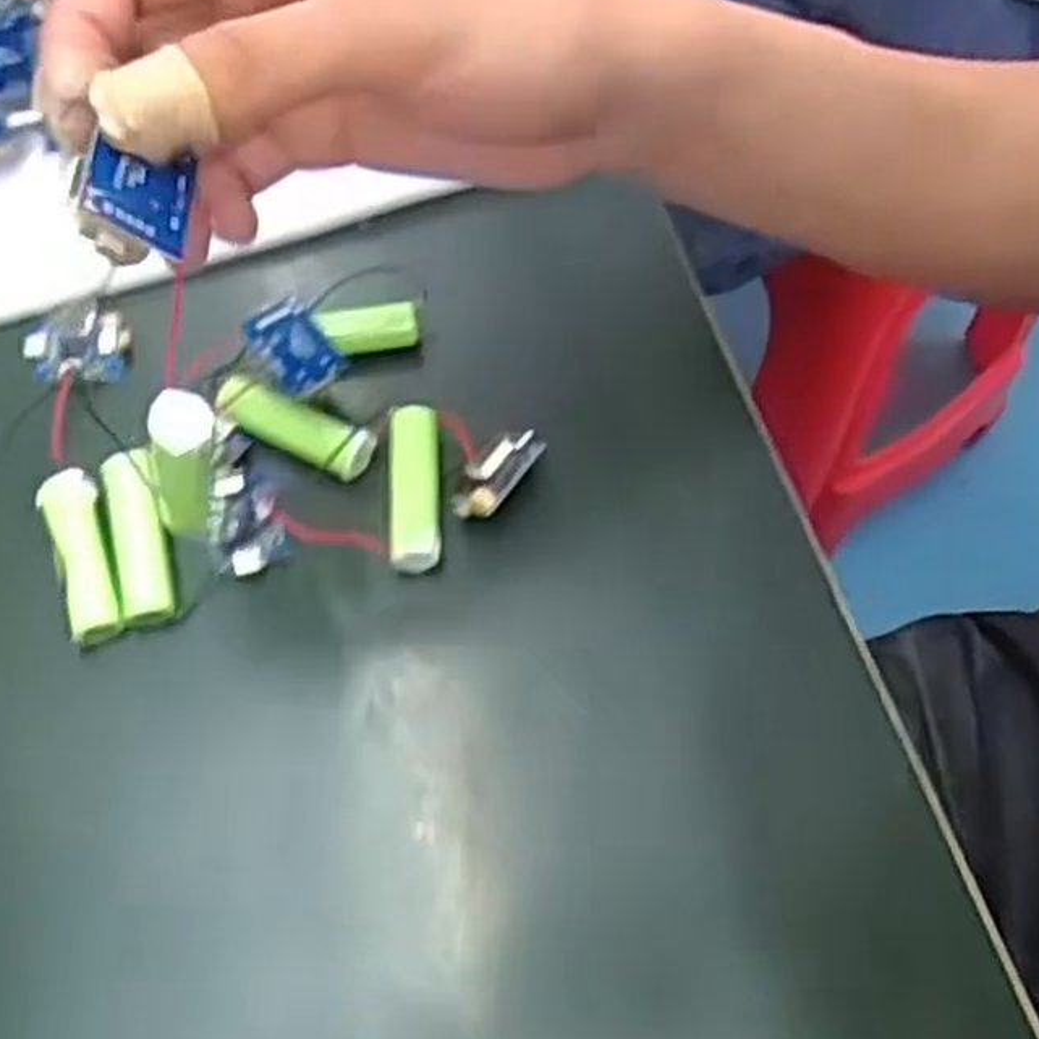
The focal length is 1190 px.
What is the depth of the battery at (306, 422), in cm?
37.1
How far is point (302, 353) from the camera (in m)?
0.356
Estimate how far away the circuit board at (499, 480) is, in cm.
35.2
